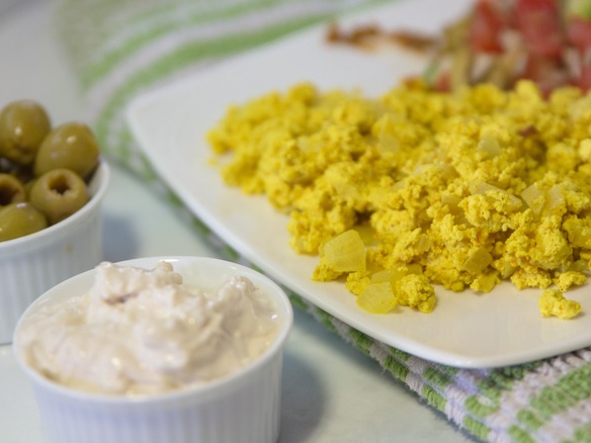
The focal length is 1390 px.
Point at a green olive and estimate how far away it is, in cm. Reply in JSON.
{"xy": [68, 150], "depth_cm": 40.8}
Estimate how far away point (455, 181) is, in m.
0.38
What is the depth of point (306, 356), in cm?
39.2
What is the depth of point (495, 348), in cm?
35.3
